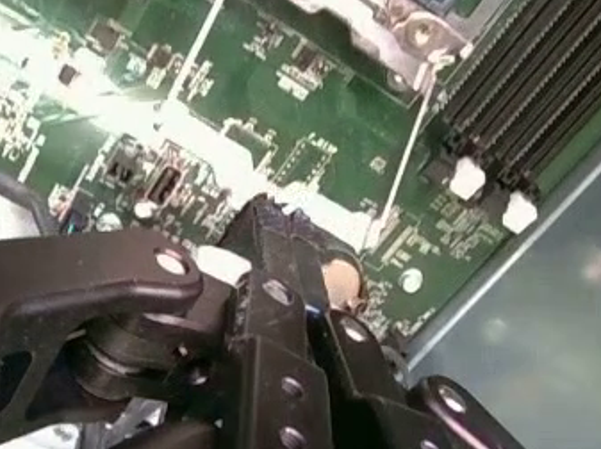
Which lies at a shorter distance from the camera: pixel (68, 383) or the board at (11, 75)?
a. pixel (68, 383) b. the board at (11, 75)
a
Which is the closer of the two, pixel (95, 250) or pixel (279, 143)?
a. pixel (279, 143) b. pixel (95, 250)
b
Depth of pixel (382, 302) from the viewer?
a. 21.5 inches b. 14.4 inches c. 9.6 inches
c
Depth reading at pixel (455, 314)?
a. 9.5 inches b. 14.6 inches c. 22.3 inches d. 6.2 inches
a
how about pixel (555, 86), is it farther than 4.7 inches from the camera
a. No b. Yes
b
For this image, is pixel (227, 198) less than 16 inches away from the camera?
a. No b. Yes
b
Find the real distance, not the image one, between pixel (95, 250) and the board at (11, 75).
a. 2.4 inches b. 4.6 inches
b
